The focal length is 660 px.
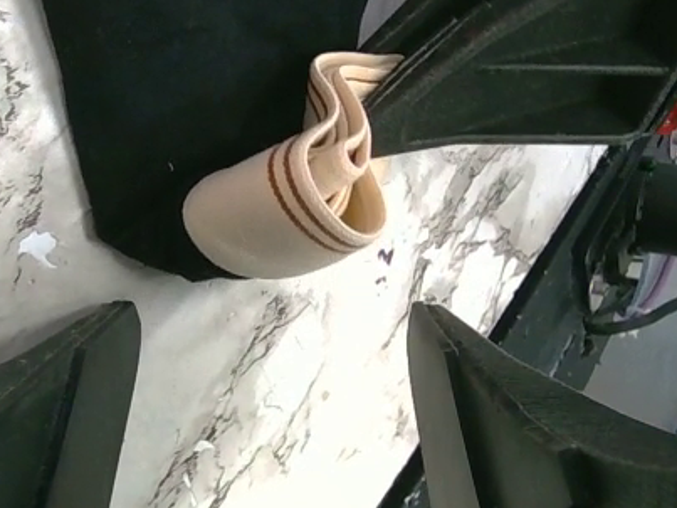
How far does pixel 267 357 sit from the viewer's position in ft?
0.643

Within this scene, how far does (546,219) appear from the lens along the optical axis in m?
0.361

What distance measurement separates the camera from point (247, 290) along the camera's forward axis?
184 millimetres

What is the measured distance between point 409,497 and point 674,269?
0.425m

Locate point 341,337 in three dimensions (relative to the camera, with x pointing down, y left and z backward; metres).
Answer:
(0.028, -0.001, -0.225)

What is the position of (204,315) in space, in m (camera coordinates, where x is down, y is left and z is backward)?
(0.016, 0.036, -0.173)

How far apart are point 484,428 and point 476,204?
0.205 metres

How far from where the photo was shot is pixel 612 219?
0.425 meters

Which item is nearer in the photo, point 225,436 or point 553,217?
point 225,436

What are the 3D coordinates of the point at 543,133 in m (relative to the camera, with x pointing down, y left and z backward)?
(-0.033, -0.056, -0.183)

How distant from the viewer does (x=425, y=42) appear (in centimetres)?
16.4

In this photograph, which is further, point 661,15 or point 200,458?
point 200,458

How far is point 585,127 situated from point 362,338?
0.335 feet

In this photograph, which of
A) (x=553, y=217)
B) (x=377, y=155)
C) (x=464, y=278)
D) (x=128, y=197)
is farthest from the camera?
(x=553, y=217)

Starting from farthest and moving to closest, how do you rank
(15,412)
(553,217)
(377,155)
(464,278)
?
1. (553,217)
2. (464,278)
3. (377,155)
4. (15,412)

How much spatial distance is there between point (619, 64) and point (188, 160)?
0.109 meters

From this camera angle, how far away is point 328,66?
158 millimetres

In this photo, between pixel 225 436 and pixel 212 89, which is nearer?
pixel 212 89

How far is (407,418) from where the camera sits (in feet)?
0.893

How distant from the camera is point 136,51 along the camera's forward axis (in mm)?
136

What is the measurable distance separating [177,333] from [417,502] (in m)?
0.175

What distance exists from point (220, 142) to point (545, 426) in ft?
0.347

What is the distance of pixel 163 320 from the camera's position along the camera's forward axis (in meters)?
0.162
